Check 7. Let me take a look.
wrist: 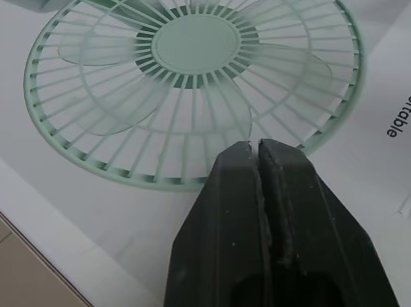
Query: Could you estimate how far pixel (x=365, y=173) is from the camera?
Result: 9.7 cm
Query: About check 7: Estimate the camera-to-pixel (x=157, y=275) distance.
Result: 8.8 cm
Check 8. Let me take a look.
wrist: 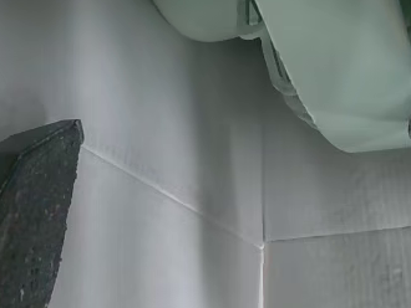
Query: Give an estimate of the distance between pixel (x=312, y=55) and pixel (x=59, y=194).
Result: 5.4 cm
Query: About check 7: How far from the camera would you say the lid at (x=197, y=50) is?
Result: 12.7 cm
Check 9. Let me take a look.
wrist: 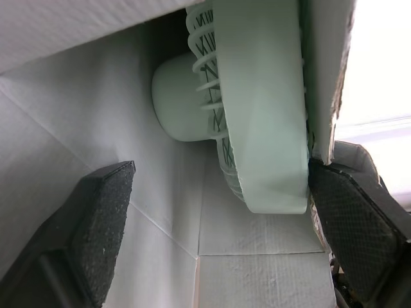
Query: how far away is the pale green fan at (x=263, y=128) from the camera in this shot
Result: 7.7 cm
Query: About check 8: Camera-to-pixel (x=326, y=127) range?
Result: 11.1 cm
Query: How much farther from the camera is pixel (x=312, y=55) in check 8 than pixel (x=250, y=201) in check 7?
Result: 2.2 cm
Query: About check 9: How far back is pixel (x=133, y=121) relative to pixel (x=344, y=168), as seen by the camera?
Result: 4.5 cm
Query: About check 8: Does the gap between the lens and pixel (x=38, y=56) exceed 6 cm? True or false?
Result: True
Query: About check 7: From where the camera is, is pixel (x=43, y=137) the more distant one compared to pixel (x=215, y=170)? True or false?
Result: True
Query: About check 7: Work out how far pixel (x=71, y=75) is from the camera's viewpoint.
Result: 12.5 cm
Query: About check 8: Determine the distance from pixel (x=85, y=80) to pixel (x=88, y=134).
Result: 1.4 cm
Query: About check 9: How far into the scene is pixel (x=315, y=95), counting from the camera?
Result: 7.0 cm
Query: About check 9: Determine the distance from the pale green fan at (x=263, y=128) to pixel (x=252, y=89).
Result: 1.2 cm
